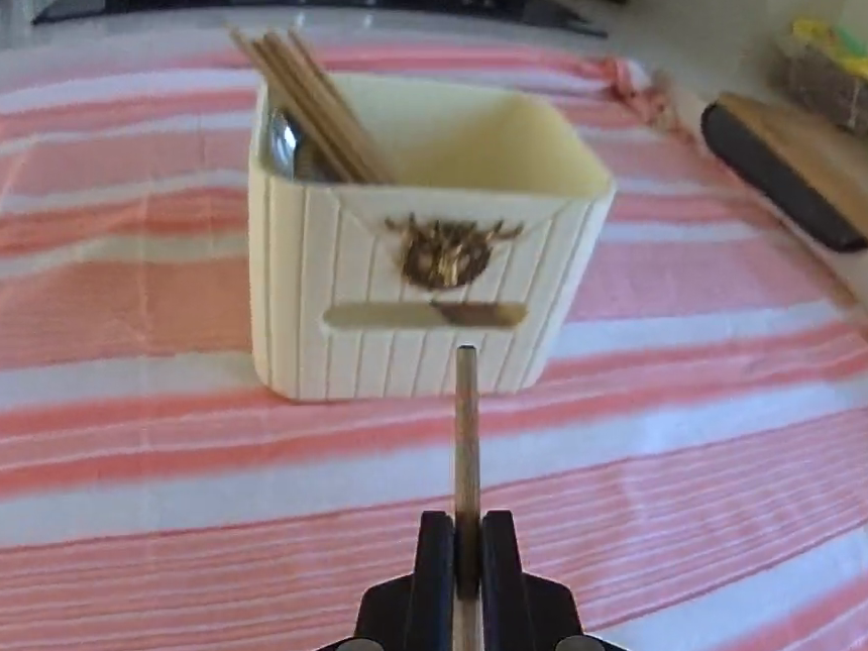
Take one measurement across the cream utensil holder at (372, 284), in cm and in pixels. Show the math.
Real span ~ 15.2 cm
Opposite edges: (249, 238), (598, 234)
Span in the image = sqrt((598 - 249)**2 + (238 - 234)**2) = 349 px
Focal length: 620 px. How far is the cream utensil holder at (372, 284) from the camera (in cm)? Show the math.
Distance from the camera = focal length * real span / span in the image = 620 * 15.2 / 349 = 27.0 cm
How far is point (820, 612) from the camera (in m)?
0.273
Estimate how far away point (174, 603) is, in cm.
22.1
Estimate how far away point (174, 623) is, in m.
0.215
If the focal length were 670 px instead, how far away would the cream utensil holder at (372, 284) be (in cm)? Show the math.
Distance from the camera = focal length * real span / span in the image = 670 * 15.2 / 349 = 29.2 cm
